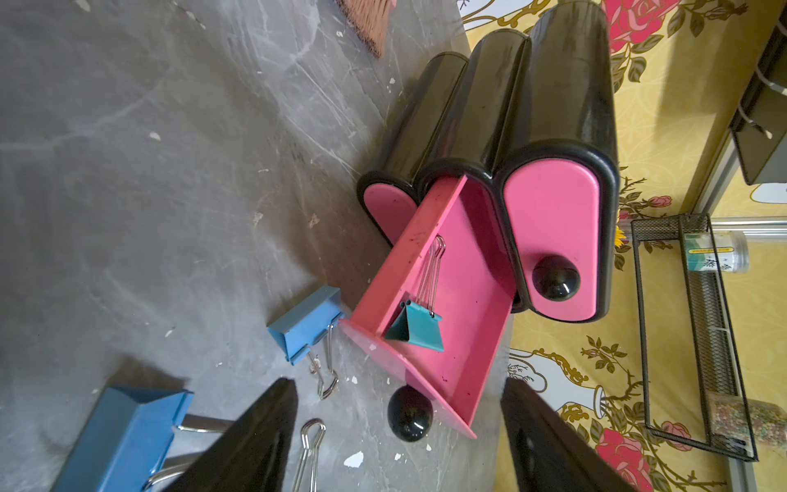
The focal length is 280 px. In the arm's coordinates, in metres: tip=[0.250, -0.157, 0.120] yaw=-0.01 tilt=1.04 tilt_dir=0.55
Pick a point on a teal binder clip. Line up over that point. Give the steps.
Teal binder clip: at (413, 329)
Spot straight below the gripper: (233, 332)
Gap right in the picture: about 0.079 m
Gap up in the picture: about -0.005 m
Picture right, in the arm's axes = (cos(yaw), sin(yaw)) = (cos(-0.01), sin(-0.01)) = (1.000, -0.010)
Picture up, in the arm's axes = (-sin(yaw), cos(yaw)) = (0.010, 1.000)
Move = gap right * picture right + gap up * picture up = 0.079 * (1.000, -0.010) + (-0.005) * (0.010, 1.000) = (0.079, -0.006) m
Target = tip + move = (0.250, -0.157) + (0.079, -0.006) = (0.329, -0.163) m
Length of the move = sqrt(0.079^2 + (-0.006)^2) = 0.079 m
Lined up before moving (within 0.02 m)? 0.079 >= 0.02, so no
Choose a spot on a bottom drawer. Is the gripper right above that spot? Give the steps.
Bottom drawer: at (476, 288)
Spot straight below the gripper: (233, 332)
Gap right in the picture: about 0.194 m
Gap up in the picture: about 0.006 m
Picture right, in the arm's axes = (cos(yaw), sin(yaw)) = (cos(-0.01), sin(-0.01)) = (1.000, -0.010)
Picture up, in the arm's axes = (-sin(yaw), cos(yaw)) = (0.010, 1.000)
Move = gap right * picture right + gap up * picture up = 0.194 * (1.000, -0.010) + 0.006 * (0.010, 1.000) = (0.194, 0.004) m
Target = tip + move = (0.250, -0.157) + (0.194, 0.004) = (0.444, -0.153) m
Length of the move = sqrt(0.194^2 + 0.004^2) = 0.194 m
Lined up (within 0.02 m)? 0.194 >= 0.02, so no
